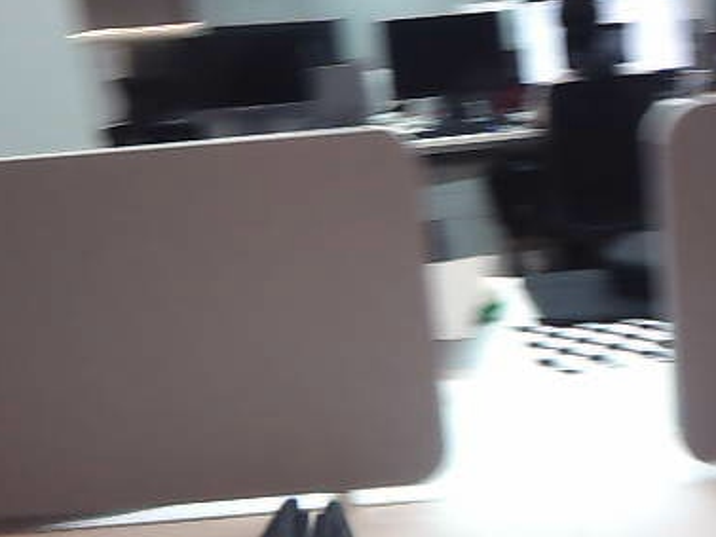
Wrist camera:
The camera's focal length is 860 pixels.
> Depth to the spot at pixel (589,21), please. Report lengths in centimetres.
Somewhere near 317.2 cm.
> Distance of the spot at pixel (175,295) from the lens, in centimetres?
Maybe 74.4 cm.
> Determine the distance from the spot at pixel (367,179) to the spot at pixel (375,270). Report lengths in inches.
Best guess: 3.1 in.
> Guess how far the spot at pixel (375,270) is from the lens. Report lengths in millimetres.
That's 731 mm.
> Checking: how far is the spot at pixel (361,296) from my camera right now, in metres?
Roughly 0.738 m from the viewpoint.
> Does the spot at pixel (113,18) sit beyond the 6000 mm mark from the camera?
No
